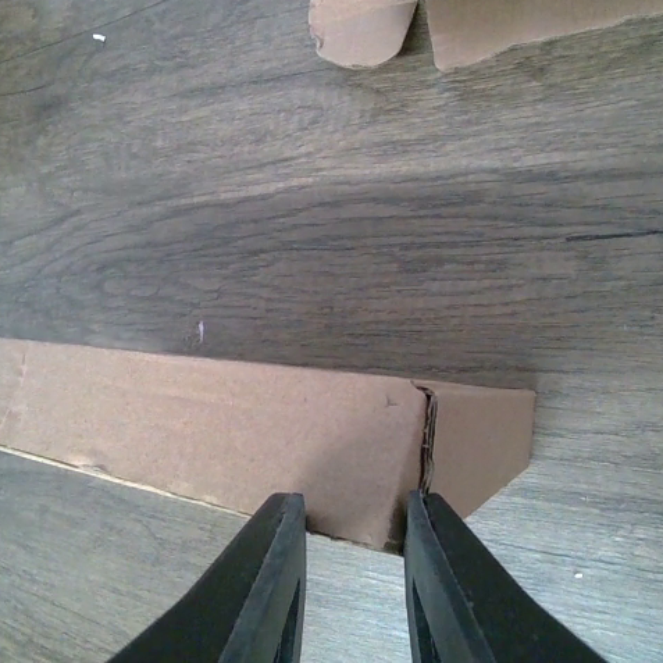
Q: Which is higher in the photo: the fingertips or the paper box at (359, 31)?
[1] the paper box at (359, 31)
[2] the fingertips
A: 1
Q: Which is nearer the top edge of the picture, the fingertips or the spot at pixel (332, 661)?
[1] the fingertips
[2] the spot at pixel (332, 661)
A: 1
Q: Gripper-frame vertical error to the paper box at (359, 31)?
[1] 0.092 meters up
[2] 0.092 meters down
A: 1
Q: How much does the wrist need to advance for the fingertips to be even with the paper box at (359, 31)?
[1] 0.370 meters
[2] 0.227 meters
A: 2
